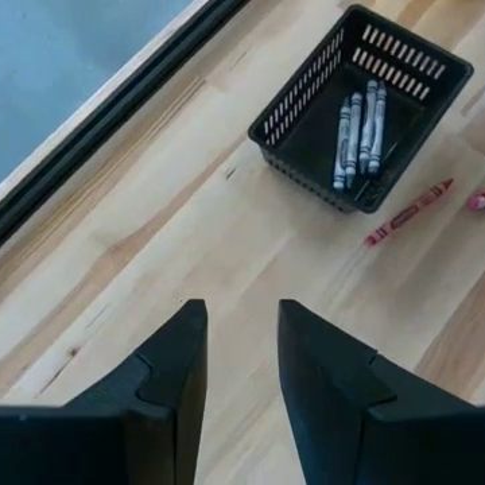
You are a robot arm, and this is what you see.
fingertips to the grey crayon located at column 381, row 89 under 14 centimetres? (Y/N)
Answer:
N
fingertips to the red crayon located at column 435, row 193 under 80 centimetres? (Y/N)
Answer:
Y
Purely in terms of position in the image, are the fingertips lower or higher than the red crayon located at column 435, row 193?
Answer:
lower
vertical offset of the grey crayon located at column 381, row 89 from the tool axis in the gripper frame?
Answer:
up: 5.5 centimetres
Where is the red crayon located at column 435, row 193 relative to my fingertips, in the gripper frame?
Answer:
right: 18.0 centimetres; down: 2.6 centimetres; forward: 25.8 centimetres
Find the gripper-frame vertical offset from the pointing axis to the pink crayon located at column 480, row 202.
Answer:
down: 3.2 centimetres
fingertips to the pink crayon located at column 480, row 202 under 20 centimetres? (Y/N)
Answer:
N
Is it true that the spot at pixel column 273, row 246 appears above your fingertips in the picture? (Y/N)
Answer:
Y
